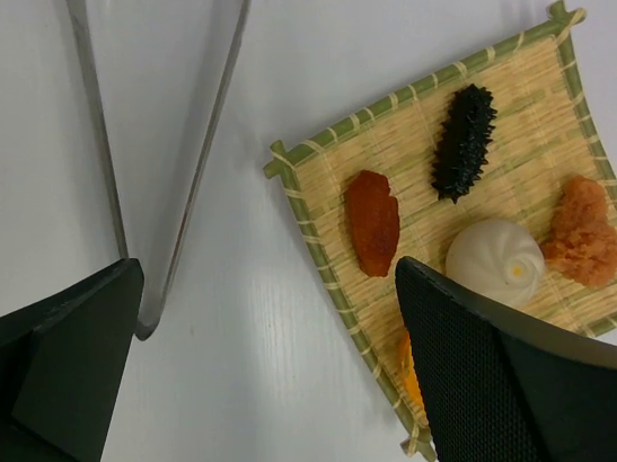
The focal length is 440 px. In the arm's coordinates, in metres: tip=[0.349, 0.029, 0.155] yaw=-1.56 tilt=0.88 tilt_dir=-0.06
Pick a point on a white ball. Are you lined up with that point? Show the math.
White ball: at (495, 263)
Going straight down, the gripper lands at: (248, 243)
Gap right in the image ≈ 0.146 m
Gap up in the image ≈ -0.012 m
Image right, in the arm's axes = (cos(yaw), sin(yaw)) = (cos(-1.56), sin(-1.56)) = (0.011, -1.000)
Image up, in the arm's axes = (-sin(yaw), cos(yaw)) = (1.000, 0.011)
Move = gap right × image right + gap up × image up = 0.146 × (0.011, -1.000) + (-0.012) × (1.000, 0.011) = (-0.010, -0.146) m
Target = tip + move = (0.349, 0.029) + (-0.010, -0.146) = (0.339, -0.117) m
Distance to move = √((-0.010)² + (-0.146)²) = 0.146 m
Lined up (within 0.02 m)? 0.146 ≥ 0.02, so no
